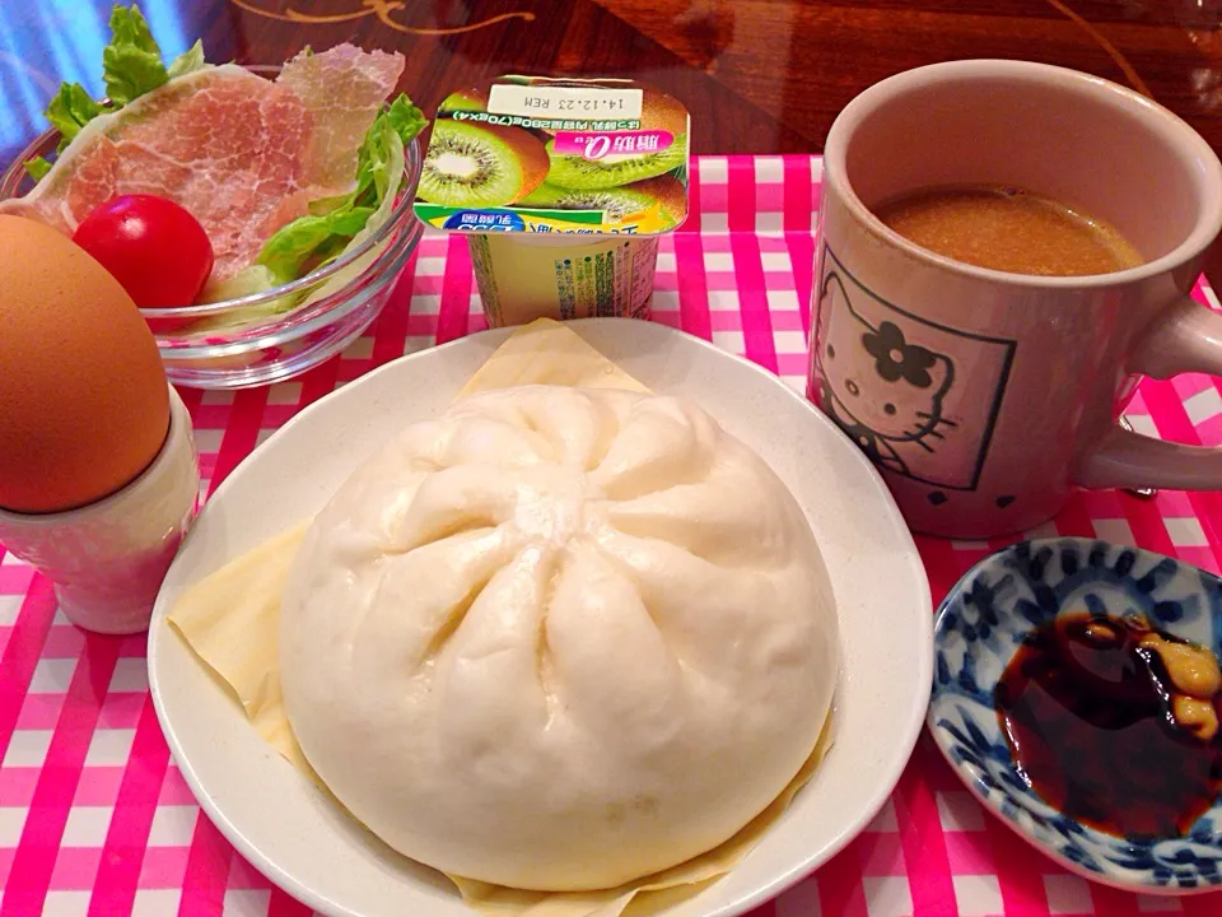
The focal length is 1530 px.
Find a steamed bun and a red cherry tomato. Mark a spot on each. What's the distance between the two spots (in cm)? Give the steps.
Steamed bun: pixel (559, 638), depth ~ 27.8 cm
Red cherry tomato: pixel (149, 248), depth ~ 36.9 cm
Offset in the image plane ~ 13.2 cm
Depth offset = 36.9 - 27.8 = 9.1 cm
Straight-line distance = sqrt(offset in the image plane**2 + depth offset**2) = sqrt(13.2**2 + 9.1**2) = 16.0 cm
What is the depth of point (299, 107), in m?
0.412
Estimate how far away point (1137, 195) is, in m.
0.327
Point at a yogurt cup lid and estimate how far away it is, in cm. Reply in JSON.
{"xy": [556, 159], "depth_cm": 37.5}
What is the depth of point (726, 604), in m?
0.284
